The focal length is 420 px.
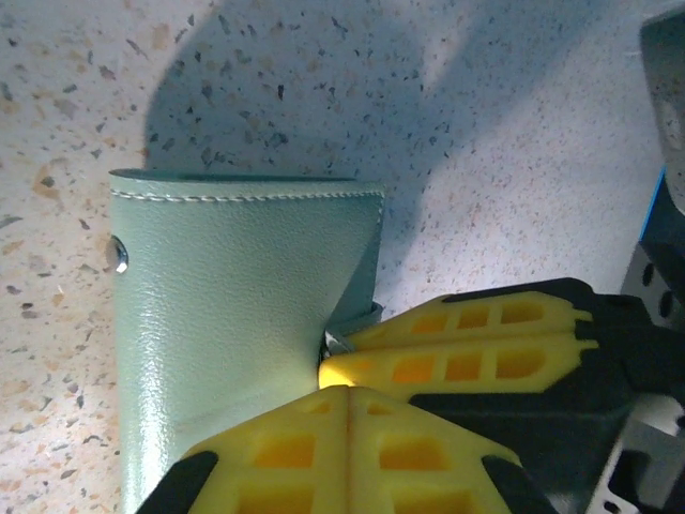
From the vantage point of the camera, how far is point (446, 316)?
115mm

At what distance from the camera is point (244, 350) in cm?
10.1

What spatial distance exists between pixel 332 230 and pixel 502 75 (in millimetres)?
123

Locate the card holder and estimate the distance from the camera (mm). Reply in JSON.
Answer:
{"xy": [236, 321], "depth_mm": 97}

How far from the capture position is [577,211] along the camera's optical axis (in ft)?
1.01

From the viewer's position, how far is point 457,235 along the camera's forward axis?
0.19 metres

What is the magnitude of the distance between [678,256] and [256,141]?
0.387 feet

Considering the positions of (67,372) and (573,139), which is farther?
(573,139)

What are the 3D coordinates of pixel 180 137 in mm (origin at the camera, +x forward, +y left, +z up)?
(92, 36, 26)

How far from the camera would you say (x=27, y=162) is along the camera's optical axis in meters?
0.07

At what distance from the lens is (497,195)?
0.683 feet

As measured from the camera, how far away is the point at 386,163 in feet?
0.47

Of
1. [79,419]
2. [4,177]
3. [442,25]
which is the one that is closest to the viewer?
[4,177]

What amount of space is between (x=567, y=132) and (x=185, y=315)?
0.25 m

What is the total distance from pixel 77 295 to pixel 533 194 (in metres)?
0.23

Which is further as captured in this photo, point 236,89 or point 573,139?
point 573,139

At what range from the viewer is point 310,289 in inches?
4.35

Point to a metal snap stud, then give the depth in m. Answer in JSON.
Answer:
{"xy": [119, 254], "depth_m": 0.083}

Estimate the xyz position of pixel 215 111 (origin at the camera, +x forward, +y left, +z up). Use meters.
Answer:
(0.096, 0.029, 0.033)
